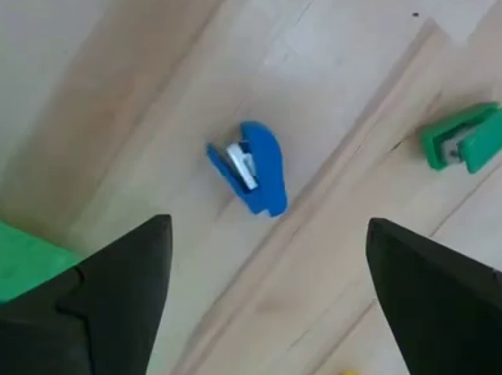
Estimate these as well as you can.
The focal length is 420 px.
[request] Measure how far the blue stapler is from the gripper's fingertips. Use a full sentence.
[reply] Measured at the fingertips, my distance to the blue stapler is 0.060 metres.
